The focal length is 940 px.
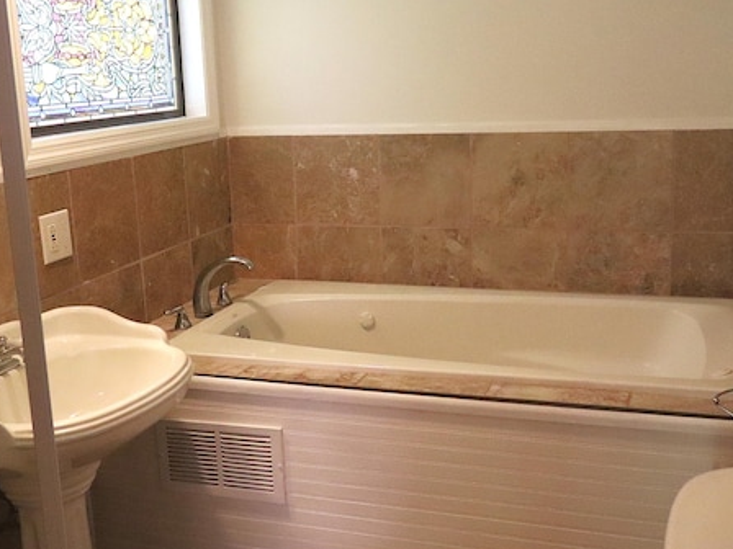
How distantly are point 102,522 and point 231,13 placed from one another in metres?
1.71

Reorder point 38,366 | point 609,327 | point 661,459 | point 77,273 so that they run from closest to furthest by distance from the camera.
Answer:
point 38,366 < point 661,459 < point 77,273 < point 609,327

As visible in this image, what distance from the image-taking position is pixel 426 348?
3.10 meters

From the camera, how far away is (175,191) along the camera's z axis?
2941 mm

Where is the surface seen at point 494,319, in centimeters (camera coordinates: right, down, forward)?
(41, 15, 304)

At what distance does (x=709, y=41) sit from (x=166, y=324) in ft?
5.93

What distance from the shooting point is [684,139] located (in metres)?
2.83

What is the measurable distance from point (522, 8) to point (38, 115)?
1470 millimetres

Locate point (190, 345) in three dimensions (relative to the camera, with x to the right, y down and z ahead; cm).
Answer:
(-49, 20, 259)

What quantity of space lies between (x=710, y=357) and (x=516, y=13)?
118cm

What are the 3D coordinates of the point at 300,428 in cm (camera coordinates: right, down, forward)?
(-17, 39, 233)

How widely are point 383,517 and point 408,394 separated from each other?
32 cm

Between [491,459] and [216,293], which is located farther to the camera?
[216,293]

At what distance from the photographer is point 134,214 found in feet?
8.94

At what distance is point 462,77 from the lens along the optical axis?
9.81 ft

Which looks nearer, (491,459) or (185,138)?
(491,459)

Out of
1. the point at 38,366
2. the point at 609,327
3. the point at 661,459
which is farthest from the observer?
the point at 609,327

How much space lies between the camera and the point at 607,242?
2956mm

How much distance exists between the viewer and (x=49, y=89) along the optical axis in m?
2.50

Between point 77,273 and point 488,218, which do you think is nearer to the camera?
point 77,273

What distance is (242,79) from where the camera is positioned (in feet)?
10.5

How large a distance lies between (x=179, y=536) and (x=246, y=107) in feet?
4.87

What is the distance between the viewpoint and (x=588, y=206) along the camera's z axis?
2.95 meters
